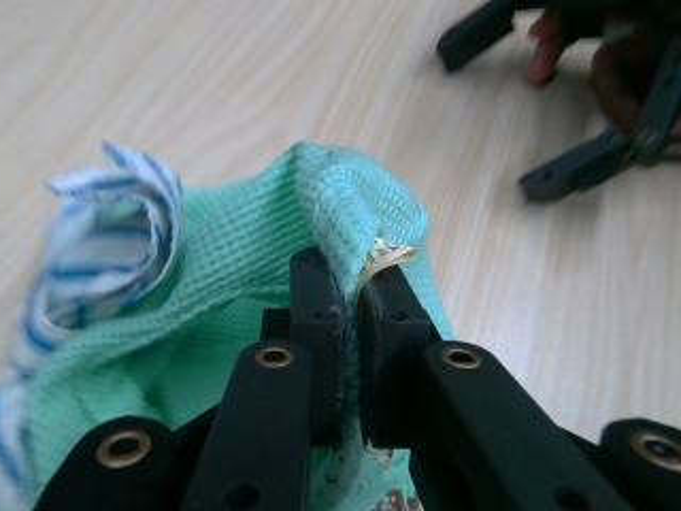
Prompt: Looking at this photo, what's the depth of point (322, 282)?
Response: Close to 0.090 m.

Prompt: Looking at this photo, what's the depth of point (388, 111)?
Response: Close to 0.240 m.

Prompt: Looking at this photo, what's the depth of point (60, 147)?
Response: Close to 0.187 m.

Prompt: Looking at this photo, what's the depth of point (558, 133)?
Response: Close to 0.257 m.

Prompt: Looking at this photo, what's the depth of point (467, 367)?
Response: Close to 0.071 m.

Prompt: Looking at this photo, what's the depth of point (371, 297)?
Response: Close to 0.085 m.

Prompt: For this image, determine the depth of point (386, 143).
Response: It's roughly 0.227 m from the lens.

